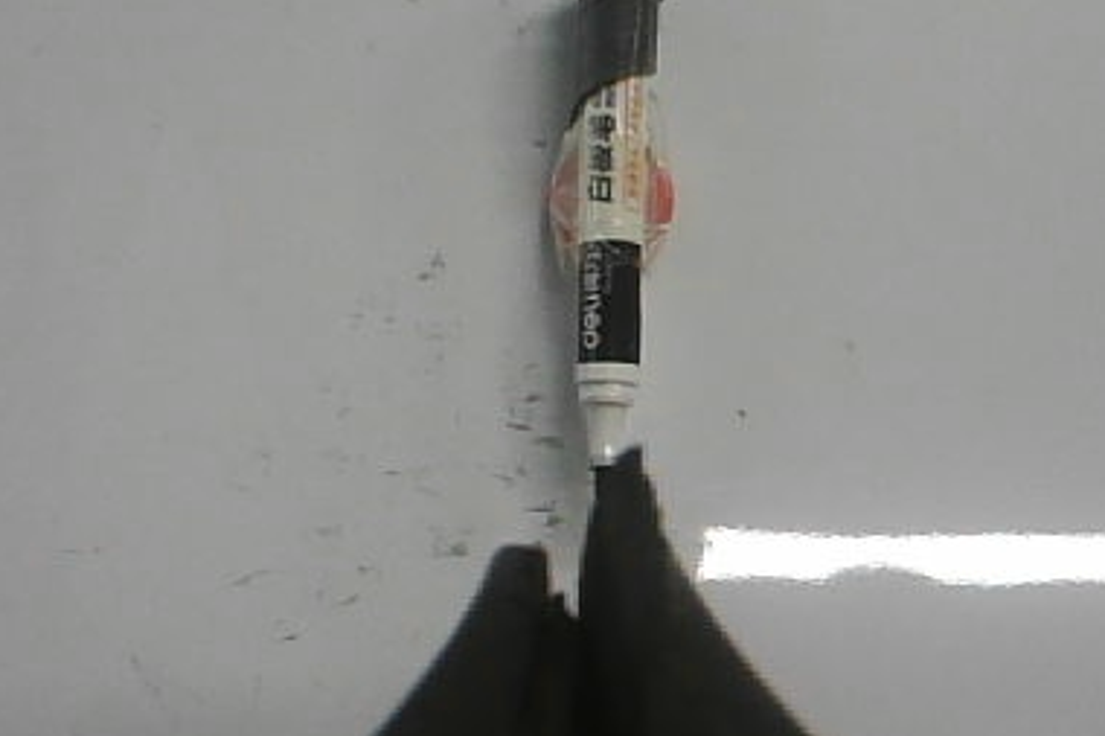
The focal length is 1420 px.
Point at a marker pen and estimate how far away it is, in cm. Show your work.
Position in the image: (609, 196)
Endpoints: (553, 187), (670, 187)
Apparent size = 670 - 553 = 117 px
True size: about 2.8 cm
Distance from the camera = focal length * true size / apparent size = 1420 * 2.8 / 117 = 34.0 cm
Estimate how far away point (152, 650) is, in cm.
32.7
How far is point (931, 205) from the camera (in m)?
0.35
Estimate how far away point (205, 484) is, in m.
0.34
